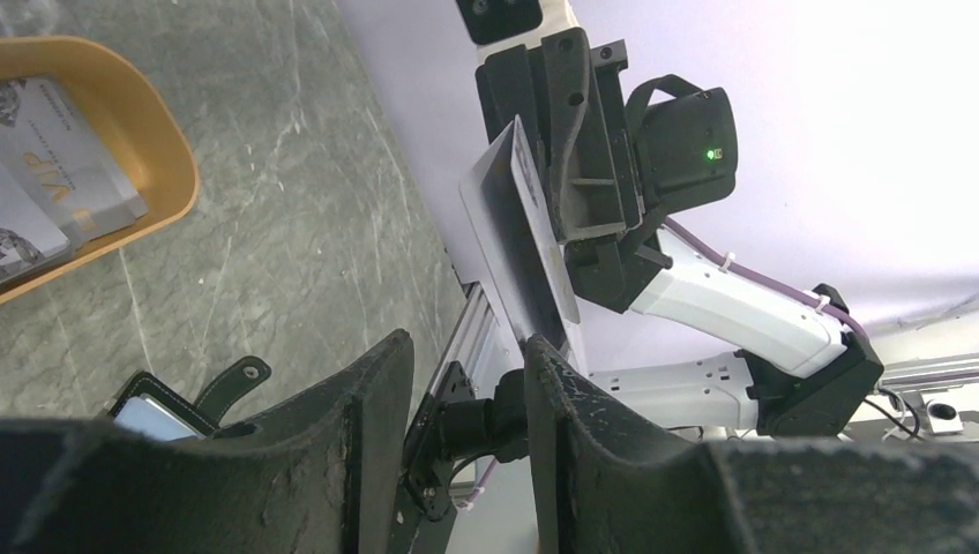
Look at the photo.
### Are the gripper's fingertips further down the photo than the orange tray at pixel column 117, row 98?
yes

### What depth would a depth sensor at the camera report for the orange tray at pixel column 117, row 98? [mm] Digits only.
289

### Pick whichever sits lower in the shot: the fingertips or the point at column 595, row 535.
the point at column 595, row 535

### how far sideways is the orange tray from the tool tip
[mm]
left by 214

